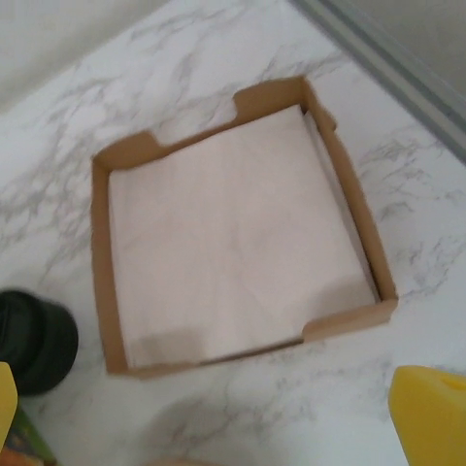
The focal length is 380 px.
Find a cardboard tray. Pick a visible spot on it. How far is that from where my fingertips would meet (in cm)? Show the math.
Where the fingertips would meet: at (202, 383), depth ≈ 9.3 cm
Cardboard tray: at (268, 97), depth ≈ 33.9 cm
Ahead = object depth − fingertip depth = 33.9 − 9.3 = 24.6 cm
Right of the fingertips ≈ 6.0 cm
Down from the fingertips ≈ -15.9 cm
Straight-line distance = √(ahead² + right² + down²) = √(24.6² + 6.0² + (-15.9)²) = 29.9 cm
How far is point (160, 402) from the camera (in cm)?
31.1
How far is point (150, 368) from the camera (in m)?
0.283
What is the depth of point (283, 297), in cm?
29.4
